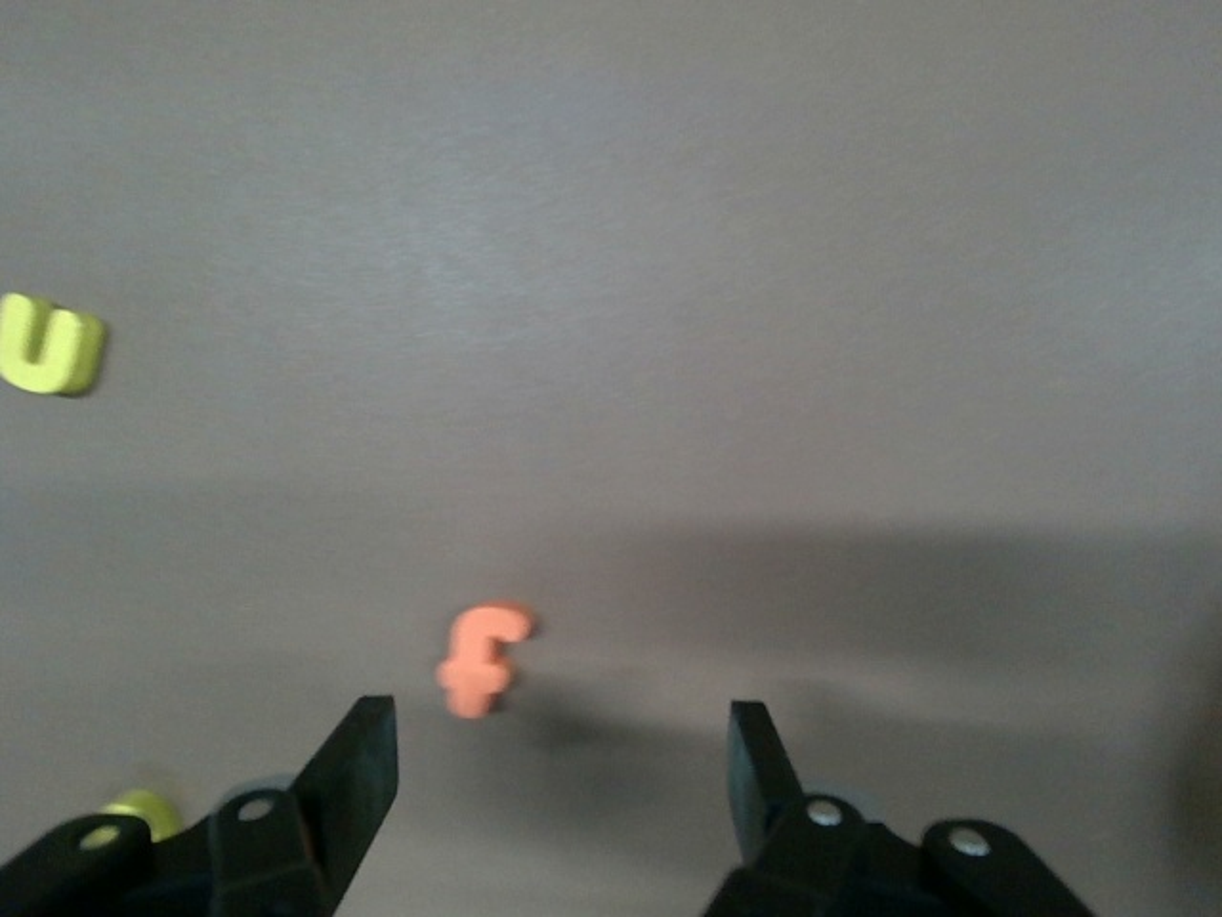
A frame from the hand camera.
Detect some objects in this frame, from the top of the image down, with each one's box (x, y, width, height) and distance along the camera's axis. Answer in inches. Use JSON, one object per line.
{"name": "yellow plastic piece", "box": [0, 292, 105, 103], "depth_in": 7.9}
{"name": "yellow plastic piece", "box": [101, 789, 82, 53], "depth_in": 8.3}

